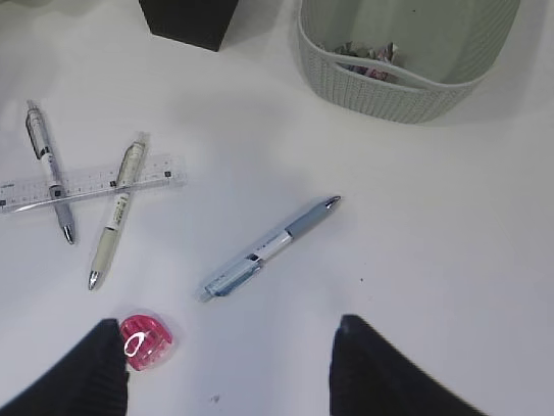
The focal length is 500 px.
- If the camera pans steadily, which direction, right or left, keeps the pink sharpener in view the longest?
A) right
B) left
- B)
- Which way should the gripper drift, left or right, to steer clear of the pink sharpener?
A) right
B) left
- A)
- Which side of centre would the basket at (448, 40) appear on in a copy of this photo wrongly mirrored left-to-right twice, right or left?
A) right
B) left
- A)
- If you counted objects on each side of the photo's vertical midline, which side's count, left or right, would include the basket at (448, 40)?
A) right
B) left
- A)
